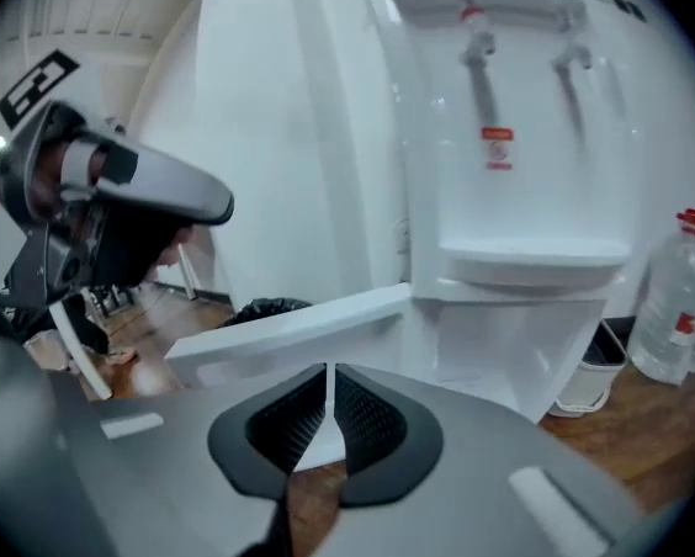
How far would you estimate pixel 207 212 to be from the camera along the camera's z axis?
85 mm

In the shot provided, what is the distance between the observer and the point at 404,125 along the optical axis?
13.3cm

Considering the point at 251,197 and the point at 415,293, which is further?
the point at 251,197

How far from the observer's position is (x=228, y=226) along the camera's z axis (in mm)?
541

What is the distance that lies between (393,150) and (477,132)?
1.360 ft

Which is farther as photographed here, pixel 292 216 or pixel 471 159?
pixel 292 216

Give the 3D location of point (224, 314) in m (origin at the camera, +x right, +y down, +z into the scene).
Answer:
(-0.799, 0.243, 1.062)

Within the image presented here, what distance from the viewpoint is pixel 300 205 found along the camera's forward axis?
40.9 cm

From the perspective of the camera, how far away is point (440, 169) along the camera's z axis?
0.500 feet

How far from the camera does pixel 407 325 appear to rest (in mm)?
215

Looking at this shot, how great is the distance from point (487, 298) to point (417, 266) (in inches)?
3.04

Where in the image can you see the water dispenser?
(521, 210)

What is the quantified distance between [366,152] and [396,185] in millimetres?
142

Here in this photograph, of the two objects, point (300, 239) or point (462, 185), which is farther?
point (300, 239)

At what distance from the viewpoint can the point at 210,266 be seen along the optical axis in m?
1.151

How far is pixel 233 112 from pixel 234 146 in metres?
0.107

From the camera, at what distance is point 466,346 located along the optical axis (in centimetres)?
35.3

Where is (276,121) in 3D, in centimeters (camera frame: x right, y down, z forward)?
(-16.5, -37.7, 34.4)
